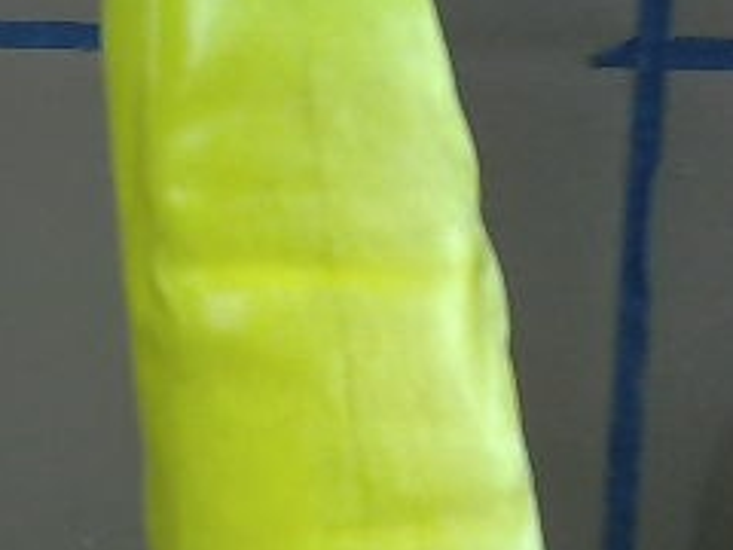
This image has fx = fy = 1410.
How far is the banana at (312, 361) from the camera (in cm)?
12.6
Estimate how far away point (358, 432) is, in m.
0.121
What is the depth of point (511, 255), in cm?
45.5
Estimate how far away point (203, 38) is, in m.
0.126
